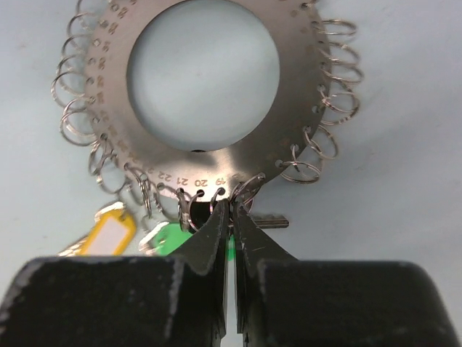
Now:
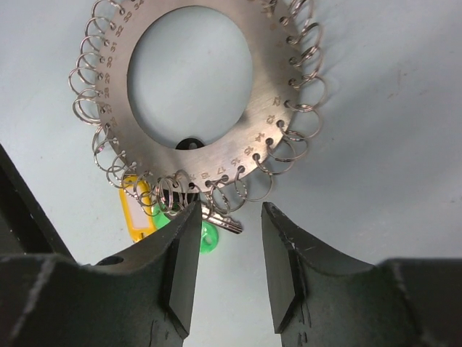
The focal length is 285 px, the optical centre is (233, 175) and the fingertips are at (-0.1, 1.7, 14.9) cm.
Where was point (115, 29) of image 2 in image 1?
[106, 27]
